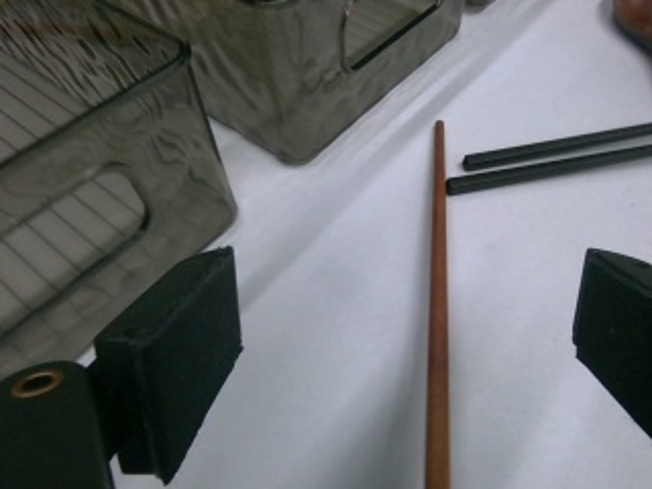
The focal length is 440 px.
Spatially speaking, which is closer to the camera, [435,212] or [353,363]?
[353,363]

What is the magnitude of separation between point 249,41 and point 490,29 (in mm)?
176

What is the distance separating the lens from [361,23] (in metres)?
0.271

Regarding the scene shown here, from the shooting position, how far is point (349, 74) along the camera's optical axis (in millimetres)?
194

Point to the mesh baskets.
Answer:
[68, 192]

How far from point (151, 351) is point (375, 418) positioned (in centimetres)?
9.9

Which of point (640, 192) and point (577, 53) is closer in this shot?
point (640, 192)

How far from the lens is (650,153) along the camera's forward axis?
19.5cm

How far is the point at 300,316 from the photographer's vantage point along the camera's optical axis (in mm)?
168

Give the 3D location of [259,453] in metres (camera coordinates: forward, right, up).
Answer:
(0.143, -0.021, -0.067)

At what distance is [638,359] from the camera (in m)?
0.073

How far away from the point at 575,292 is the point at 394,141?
10.7 centimetres

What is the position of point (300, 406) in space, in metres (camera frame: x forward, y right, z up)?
(0.150, -0.008, -0.055)

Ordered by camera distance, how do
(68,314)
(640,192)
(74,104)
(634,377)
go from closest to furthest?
(634,377) < (68,314) < (640,192) < (74,104)

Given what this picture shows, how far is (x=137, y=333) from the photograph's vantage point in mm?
69

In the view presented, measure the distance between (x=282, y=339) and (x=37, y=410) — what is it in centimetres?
10.6

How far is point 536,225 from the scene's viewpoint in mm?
184

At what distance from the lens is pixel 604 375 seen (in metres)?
0.083
